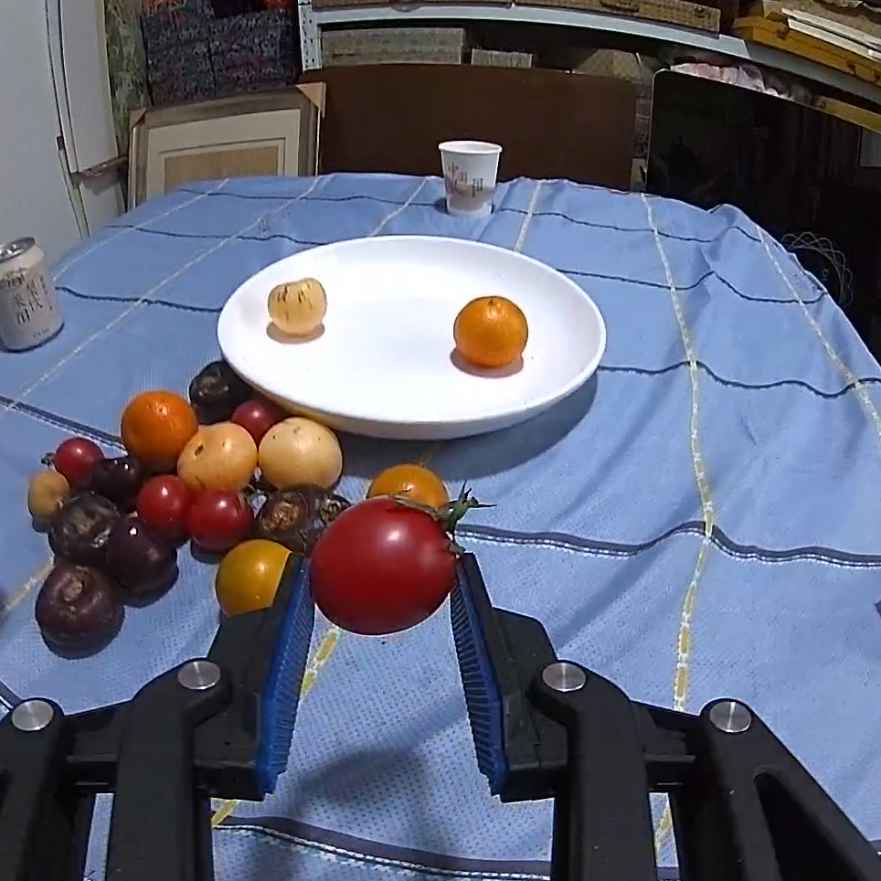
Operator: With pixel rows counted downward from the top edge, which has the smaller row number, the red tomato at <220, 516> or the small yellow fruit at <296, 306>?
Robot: the small yellow fruit
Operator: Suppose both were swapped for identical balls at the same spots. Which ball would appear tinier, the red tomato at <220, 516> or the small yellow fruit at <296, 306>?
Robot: the small yellow fruit
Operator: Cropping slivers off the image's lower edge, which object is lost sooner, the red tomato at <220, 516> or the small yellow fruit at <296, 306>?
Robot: the red tomato
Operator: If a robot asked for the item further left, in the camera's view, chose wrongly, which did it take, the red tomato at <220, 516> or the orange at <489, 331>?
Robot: the orange
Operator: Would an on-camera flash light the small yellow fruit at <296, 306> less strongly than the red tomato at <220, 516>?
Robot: yes
